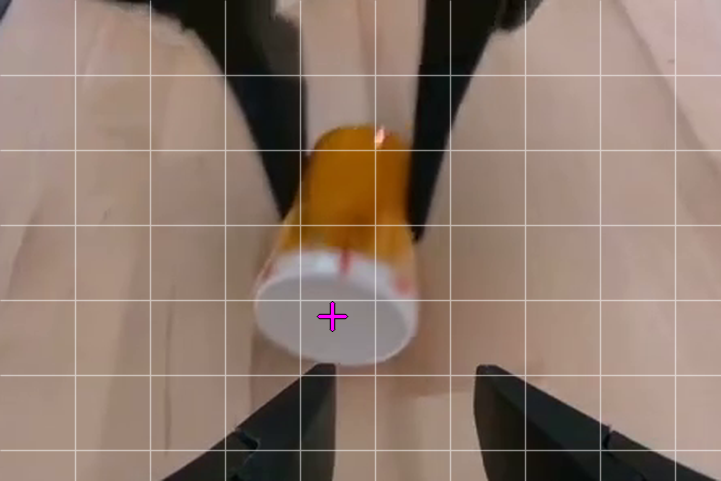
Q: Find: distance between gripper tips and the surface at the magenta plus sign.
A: 3.3 centimetres
